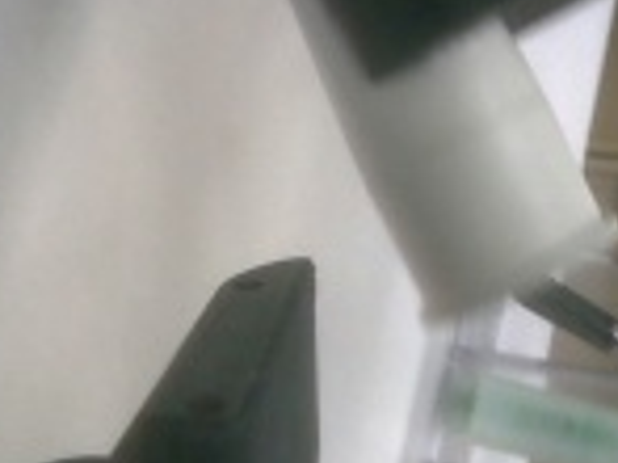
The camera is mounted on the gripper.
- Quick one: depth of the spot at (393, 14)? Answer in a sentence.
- The depth is 9.2 centimeters.
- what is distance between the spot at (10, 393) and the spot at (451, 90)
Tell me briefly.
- Approximately 7.7 centimeters.
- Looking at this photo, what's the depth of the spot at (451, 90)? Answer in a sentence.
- It's about 9.8 centimeters away.
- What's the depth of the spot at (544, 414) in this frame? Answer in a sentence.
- The camera is 29.6 centimeters from the spot at (544, 414).
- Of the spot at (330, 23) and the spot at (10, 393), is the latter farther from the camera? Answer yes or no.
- Yes
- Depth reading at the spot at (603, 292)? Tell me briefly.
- Estimated at 30.3 centimeters.
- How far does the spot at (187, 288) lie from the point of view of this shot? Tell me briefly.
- Approximately 17.0 centimeters.
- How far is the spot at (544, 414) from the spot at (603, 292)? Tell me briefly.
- Around 4.7 centimeters.
